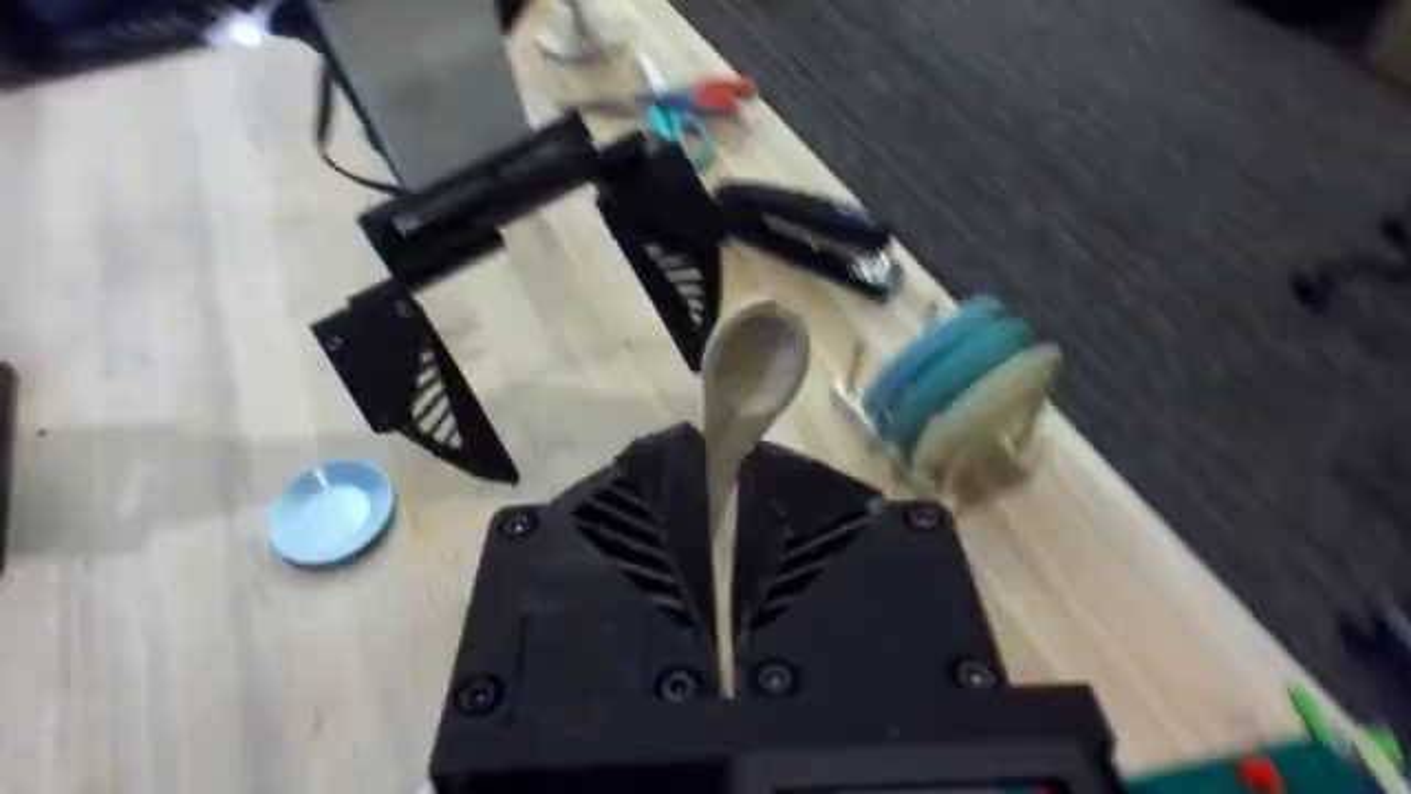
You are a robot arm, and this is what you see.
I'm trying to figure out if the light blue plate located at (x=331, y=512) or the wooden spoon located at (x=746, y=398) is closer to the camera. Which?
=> wooden spoon
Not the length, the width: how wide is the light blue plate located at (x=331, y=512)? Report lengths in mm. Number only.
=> 82
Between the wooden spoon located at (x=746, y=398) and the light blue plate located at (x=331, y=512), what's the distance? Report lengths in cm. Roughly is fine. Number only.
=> 42
